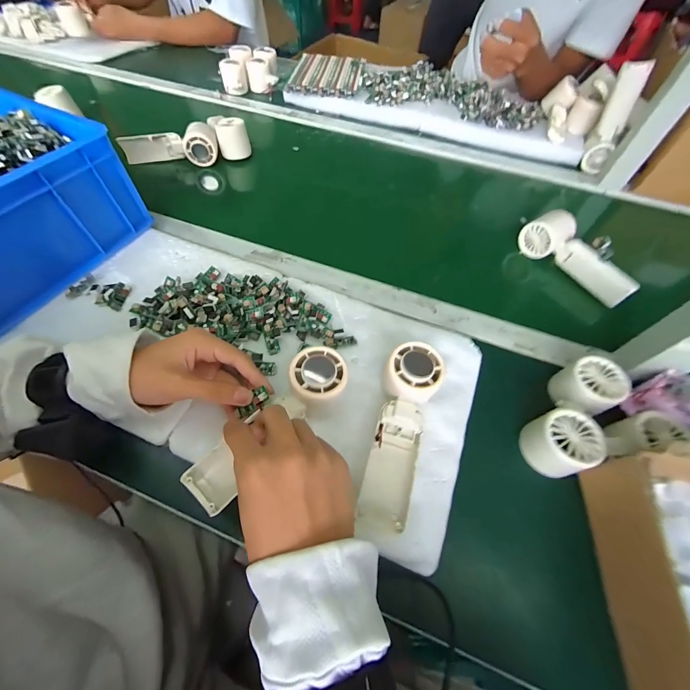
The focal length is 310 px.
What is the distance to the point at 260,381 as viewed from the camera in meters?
0.289

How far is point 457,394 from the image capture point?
0.337 meters

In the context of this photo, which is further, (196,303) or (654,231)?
(654,231)

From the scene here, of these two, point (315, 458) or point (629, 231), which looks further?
point (629, 231)

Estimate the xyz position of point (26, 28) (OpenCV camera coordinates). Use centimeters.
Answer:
(-84.7, -84.0, 82.2)

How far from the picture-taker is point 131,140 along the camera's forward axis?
0.547 metres

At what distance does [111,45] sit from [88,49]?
0.058 meters

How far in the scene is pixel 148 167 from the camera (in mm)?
585

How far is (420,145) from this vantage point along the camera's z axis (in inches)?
26.09

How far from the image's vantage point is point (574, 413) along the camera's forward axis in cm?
29.8

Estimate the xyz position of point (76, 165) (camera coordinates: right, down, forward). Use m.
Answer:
(-0.303, -0.203, 0.350)

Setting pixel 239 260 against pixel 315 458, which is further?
pixel 239 260

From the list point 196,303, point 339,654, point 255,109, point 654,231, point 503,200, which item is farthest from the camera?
point 503,200

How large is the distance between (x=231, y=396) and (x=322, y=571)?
160mm

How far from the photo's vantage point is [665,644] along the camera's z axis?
0.706 feet

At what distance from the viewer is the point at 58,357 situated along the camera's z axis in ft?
0.906

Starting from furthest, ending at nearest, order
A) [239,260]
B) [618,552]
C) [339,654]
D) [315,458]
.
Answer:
1. [239,260]
2. [618,552]
3. [315,458]
4. [339,654]

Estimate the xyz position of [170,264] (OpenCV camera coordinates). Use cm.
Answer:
(-24.0, -11.1, 42.7)

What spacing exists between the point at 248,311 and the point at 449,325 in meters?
0.256

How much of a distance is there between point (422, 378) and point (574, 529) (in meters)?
0.363

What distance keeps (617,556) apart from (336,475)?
0.821ft

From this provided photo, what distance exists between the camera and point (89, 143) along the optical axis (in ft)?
1.148

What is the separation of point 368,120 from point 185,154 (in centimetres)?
40.1
